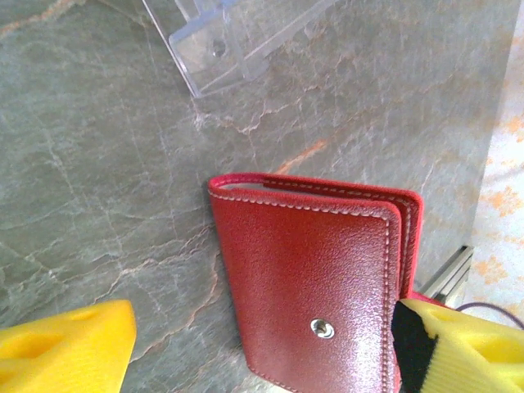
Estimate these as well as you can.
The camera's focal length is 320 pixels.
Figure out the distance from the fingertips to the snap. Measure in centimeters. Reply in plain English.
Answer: 4.3 centimeters away.
